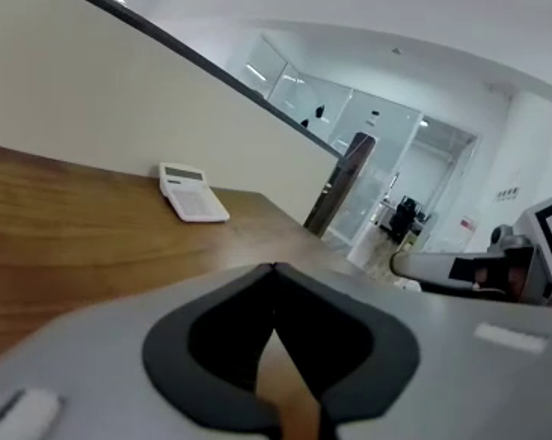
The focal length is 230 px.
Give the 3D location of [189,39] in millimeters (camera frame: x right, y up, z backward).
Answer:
(-1574, 3043, -2995)

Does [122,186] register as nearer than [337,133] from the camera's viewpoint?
Yes

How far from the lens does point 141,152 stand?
0.390 m

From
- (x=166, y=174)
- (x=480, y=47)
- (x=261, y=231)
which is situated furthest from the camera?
(x=480, y=47)

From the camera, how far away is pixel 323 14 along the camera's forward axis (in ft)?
5.241

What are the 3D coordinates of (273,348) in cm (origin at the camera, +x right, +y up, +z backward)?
(-0.3, -14.7, -25.7)

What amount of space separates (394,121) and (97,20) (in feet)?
12.165

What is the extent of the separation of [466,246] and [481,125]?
5.454ft

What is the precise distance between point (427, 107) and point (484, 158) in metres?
1.090

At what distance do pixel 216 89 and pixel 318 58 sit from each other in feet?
12.834

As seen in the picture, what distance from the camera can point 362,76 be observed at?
3.005 meters

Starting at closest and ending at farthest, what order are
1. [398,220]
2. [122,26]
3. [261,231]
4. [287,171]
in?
[122,26] < [261,231] < [287,171] < [398,220]

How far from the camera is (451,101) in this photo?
2.440 meters

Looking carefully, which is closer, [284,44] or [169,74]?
[169,74]

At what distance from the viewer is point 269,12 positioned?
76.50 inches

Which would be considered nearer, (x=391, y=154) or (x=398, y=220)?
(x=391, y=154)

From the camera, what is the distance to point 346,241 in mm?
3600

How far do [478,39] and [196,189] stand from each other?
2.094 m

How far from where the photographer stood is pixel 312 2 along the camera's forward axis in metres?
1.632

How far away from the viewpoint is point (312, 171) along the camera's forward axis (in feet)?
3.170

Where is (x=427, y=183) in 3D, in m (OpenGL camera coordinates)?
(2.568, 0.504, -3.427)

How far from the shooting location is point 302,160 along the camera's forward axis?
2.782 feet

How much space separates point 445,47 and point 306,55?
2.912 meters
